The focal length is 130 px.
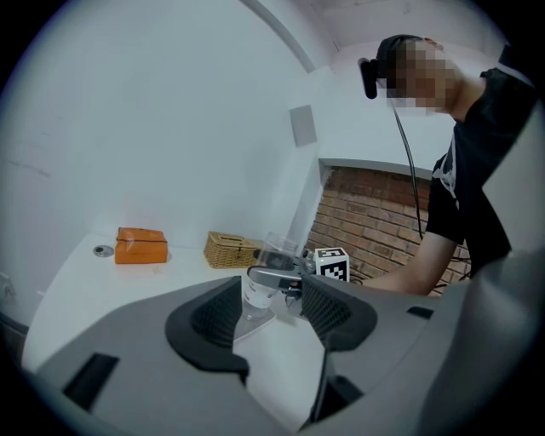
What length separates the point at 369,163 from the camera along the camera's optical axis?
52.7 cm

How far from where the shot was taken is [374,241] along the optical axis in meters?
0.555

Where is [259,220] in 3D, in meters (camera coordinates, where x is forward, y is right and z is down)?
(0.703, -0.075, 0.017)

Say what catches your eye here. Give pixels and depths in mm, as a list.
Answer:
- cup [257, 296]: 241 mm

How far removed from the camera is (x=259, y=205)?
0.680 meters

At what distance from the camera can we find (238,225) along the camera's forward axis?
62.3 centimetres

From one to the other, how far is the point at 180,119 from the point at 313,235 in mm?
869

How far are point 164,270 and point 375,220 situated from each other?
90.7 cm

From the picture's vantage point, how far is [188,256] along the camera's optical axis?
1.386ft

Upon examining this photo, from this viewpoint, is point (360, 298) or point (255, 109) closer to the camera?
point (360, 298)

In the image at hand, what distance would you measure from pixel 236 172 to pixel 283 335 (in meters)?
0.601

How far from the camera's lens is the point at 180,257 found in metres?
0.395

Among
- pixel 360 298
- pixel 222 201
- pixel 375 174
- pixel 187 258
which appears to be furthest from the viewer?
pixel 375 174

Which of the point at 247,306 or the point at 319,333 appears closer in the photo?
the point at 319,333

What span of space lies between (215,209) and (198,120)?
36.7 cm

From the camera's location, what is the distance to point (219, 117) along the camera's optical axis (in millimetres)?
420

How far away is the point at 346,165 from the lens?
0.653 metres

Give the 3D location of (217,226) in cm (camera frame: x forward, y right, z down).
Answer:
(55.5, -25.0, 4.5)
